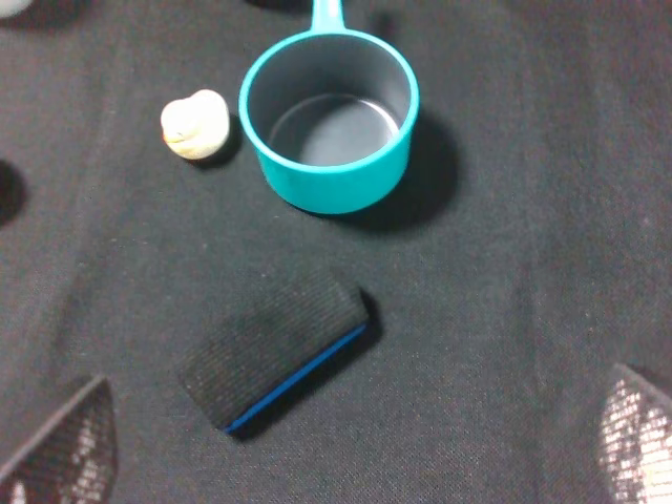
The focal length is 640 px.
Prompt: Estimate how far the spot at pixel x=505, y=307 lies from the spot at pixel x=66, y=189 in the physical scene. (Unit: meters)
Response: 0.311

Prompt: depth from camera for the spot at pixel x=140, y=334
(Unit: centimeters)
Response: 40.7

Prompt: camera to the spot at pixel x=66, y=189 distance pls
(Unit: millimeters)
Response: 454

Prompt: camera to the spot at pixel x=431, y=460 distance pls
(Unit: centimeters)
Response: 36.6

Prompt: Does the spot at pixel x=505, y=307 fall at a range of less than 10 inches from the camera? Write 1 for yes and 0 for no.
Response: 0

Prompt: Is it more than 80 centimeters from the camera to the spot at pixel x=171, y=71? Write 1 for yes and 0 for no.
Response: 0

